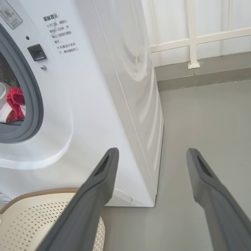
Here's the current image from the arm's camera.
From the point at <217, 54>, how far is the white railing at <237, 31> in mm? Format: JSON -> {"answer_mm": 176}
Is the point at <97, 193> less than 30mm away from where the picture was taken? Format: JSON -> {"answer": false}
Would you say the point at <73, 56> lies more than 100mm from where the camera is? Format: JSON -> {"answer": true}
Calculate the distance from the point at <170, 11> to the point at <97, 193>. [mm] Format: JSON -> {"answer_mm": 1053}
Quick sanity check: the white railing at <237, 31> more than 1300mm out from the camera? Format: JSON -> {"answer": false}
Nearer to camera: the point at <233, 99>, or the point at <52, 176>? Format: JSON -> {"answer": "point at <52, 176>"}
Which is nearer to us in this shot, the point at <56, 172> or the point at <170, 11>? Format: JSON -> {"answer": "point at <56, 172>"}
Measure the point at <56, 172> to the point at <73, 56>, straight line. [mm] Format: JSON -> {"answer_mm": 314}
